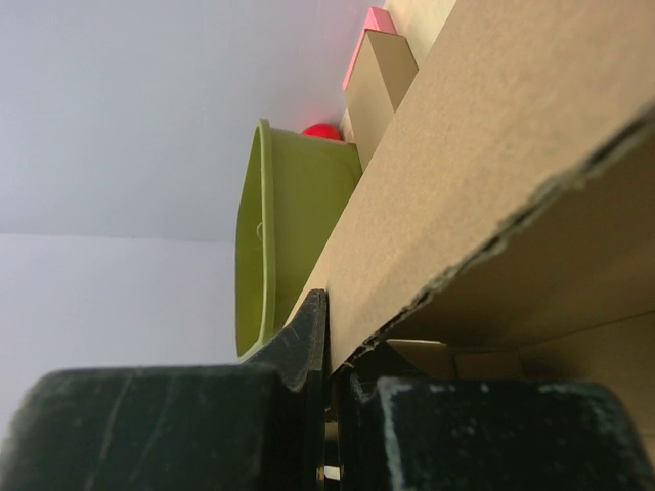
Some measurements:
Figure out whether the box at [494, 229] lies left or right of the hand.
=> right
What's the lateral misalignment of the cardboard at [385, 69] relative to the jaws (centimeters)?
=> 5.5cm right
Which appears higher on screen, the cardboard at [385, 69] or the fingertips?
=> the cardboard at [385, 69]
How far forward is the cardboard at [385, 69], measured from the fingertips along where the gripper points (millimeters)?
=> approximately 349mm
